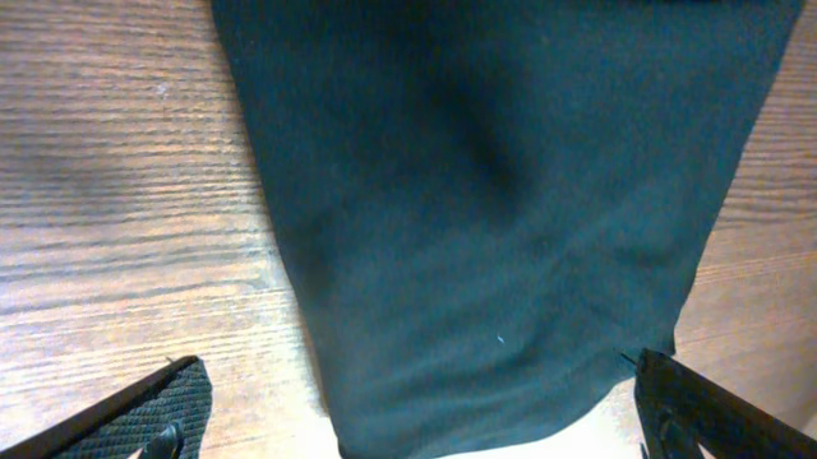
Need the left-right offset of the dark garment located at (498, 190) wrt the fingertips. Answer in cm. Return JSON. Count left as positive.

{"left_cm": -3.2}

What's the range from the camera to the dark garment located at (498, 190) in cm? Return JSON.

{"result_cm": 14.5}

